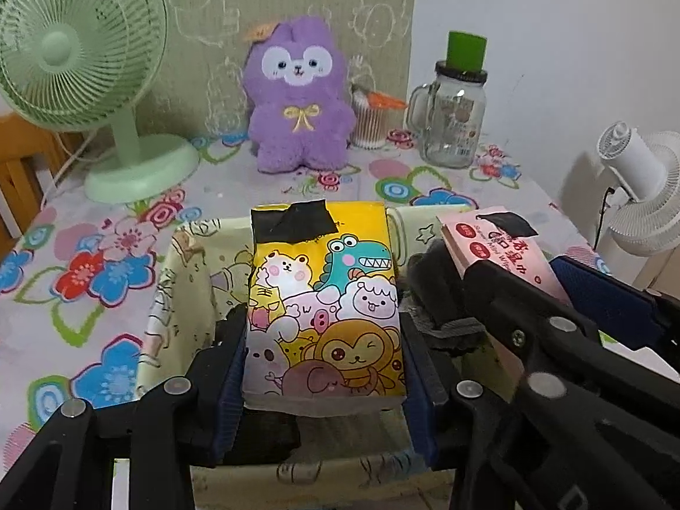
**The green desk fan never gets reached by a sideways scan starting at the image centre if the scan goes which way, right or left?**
Right.

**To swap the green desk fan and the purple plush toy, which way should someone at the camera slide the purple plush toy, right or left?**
Left.

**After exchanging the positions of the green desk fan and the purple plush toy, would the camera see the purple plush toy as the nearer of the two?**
Yes.

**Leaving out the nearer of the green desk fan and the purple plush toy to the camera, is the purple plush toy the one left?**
Yes.

